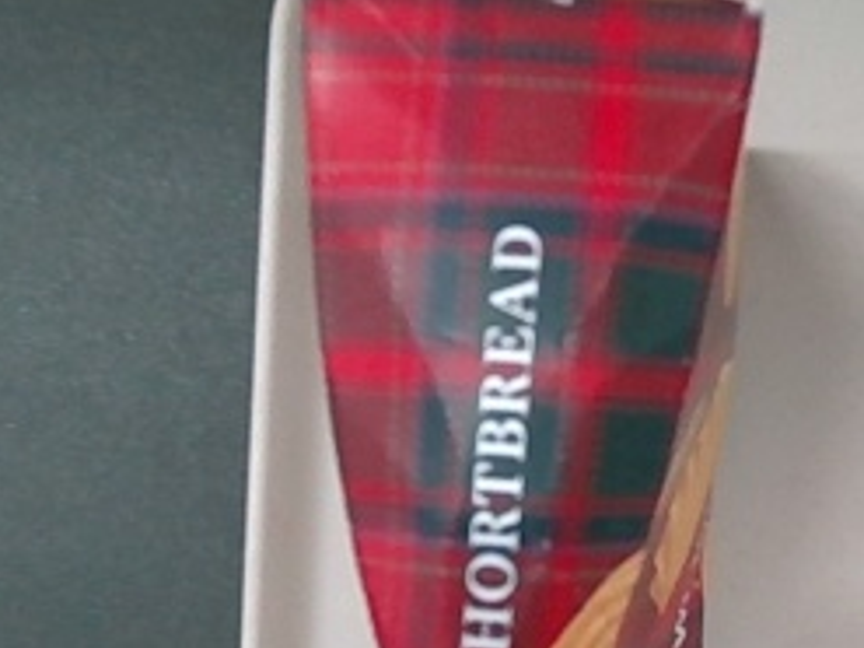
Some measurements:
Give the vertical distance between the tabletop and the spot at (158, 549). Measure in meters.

0.000 m

